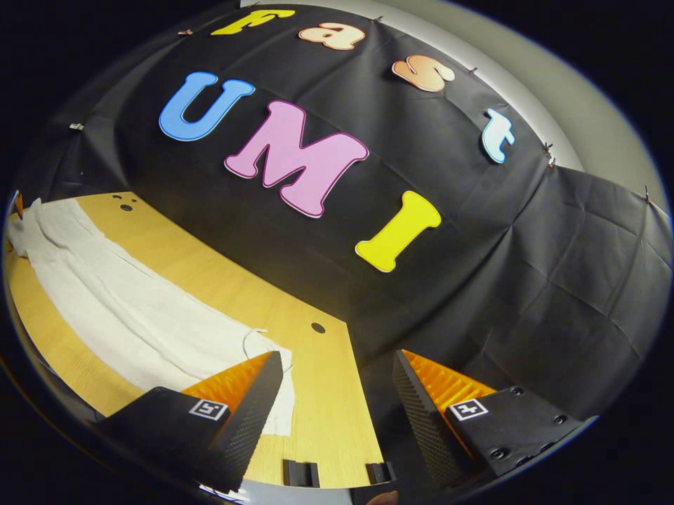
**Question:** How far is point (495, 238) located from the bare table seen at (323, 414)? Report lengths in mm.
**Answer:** 935

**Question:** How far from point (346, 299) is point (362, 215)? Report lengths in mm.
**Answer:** 364

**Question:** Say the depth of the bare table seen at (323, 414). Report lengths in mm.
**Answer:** 369

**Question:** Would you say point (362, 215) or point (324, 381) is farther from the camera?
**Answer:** point (362, 215)

